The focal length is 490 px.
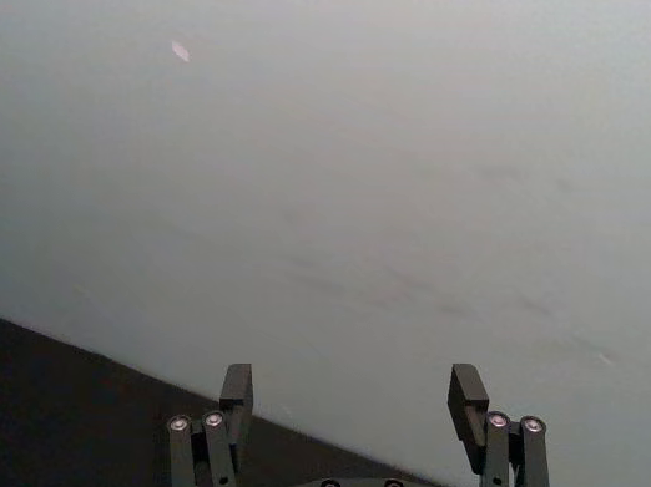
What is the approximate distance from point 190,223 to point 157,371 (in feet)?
0.629

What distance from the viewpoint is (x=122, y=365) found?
22.77 inches

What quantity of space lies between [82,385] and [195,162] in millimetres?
275

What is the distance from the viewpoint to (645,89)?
323 mm

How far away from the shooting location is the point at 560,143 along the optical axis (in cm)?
35.3

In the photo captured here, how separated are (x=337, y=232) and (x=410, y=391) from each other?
6.33 inches

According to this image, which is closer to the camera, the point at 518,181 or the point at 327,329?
the point at 518,181

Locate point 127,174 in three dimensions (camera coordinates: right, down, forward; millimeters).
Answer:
(-212, -74, 525)

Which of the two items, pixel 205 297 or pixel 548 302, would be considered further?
pixel 205 297

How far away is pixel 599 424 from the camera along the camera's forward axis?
1.288 feet

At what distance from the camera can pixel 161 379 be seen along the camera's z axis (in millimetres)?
577

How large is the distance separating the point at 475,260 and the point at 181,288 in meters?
0.310

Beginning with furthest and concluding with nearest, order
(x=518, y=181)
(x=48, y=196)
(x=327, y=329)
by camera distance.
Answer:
(x=48, y=196) > (x=327, y=329) > (x=518, y=181)

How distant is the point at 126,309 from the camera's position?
574 mm

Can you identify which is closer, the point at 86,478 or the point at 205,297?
the point at 86,478

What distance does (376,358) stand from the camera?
18.05 inches

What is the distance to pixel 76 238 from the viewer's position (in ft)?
1.902

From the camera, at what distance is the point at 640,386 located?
1.226ft

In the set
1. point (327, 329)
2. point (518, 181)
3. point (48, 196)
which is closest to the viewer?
point (518, 181)

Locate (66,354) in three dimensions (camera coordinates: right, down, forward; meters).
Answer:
(-0.310, 0.133, 0.592)

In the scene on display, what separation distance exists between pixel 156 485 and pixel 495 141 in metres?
0.393

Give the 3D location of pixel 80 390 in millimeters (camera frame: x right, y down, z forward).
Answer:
(-262, 157, 529)

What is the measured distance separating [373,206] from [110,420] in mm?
333
